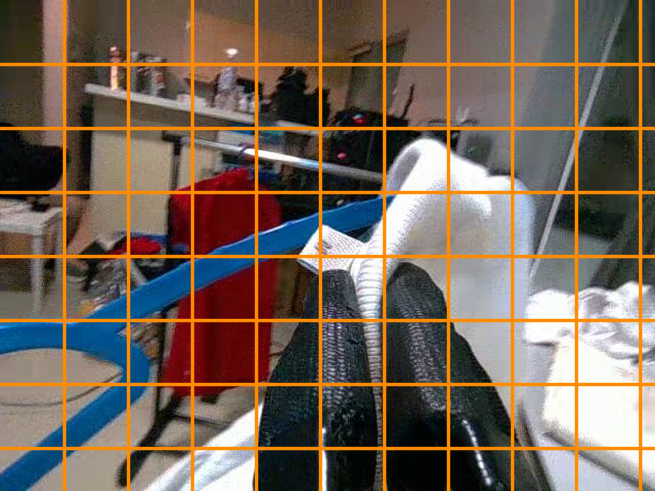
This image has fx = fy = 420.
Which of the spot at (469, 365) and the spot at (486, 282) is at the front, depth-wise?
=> The spot at (469, 365), I think.
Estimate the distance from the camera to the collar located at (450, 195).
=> Roughly 3.9 inches from the viewpoint.
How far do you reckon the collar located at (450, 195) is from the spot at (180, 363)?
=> My estimate is 40.5 inches.
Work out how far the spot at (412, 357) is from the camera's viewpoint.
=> Its depth is about 2.5 inches.
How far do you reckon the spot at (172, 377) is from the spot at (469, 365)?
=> Estimated: 42.2 inches.
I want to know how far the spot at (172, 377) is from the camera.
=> 39.6 inches, roughly.
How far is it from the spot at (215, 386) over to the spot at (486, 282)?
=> 41.9 inches or so.
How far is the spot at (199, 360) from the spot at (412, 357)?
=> I'd say 40.7 inches.
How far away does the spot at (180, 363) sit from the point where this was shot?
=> About 39.4 inches from the camera.
